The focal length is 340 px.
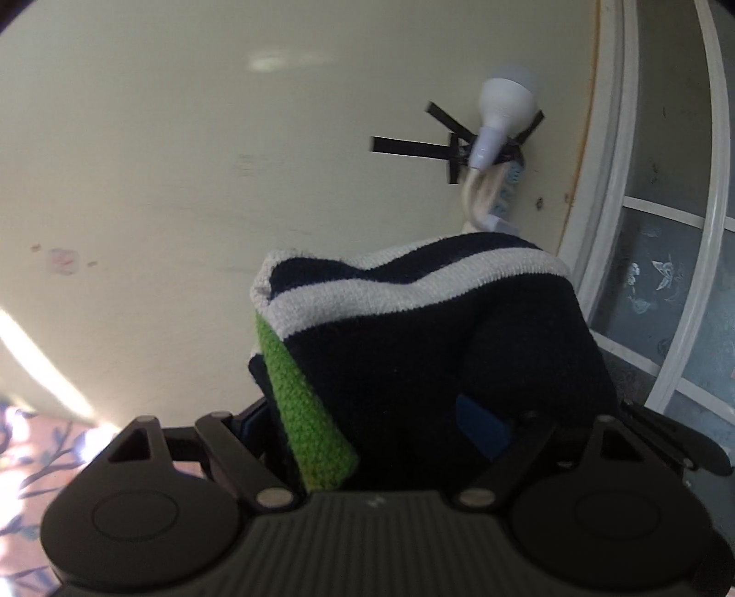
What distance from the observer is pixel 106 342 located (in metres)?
0.28

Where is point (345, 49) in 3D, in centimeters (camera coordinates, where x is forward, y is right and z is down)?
(29.3, -3.4, -29.6)

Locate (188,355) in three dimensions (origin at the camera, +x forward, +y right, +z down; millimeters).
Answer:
(339, -210, 45)

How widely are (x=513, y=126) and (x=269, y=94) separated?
281 mm

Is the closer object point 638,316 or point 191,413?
point 191,413

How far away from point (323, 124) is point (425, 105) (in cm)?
13.7

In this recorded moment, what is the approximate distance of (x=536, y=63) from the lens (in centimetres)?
40.9

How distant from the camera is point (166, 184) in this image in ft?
0.88

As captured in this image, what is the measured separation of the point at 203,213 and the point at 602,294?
65.3 centimetres

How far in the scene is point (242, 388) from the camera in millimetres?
386

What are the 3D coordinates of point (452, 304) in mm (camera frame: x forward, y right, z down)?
(116, 26, -4)

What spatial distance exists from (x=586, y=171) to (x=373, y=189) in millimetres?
453

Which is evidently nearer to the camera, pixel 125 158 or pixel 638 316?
pixel 125 158

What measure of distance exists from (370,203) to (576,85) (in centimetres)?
51.3

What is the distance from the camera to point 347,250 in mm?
391

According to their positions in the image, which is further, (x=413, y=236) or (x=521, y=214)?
(x=521, y=214)

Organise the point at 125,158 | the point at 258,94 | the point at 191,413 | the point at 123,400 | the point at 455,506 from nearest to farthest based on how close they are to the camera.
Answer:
the point at 455,506 → the point at 125,158 → the point at 258,94 → the point at 123,400 → the point at 191,413

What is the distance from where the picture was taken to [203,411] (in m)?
0.37

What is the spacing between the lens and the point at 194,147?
26.8 centimetres

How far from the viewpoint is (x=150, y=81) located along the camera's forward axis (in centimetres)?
21.7

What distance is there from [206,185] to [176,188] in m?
0.03

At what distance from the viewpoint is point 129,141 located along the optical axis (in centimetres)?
23.1

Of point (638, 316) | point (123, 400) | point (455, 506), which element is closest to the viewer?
point (455, 506)
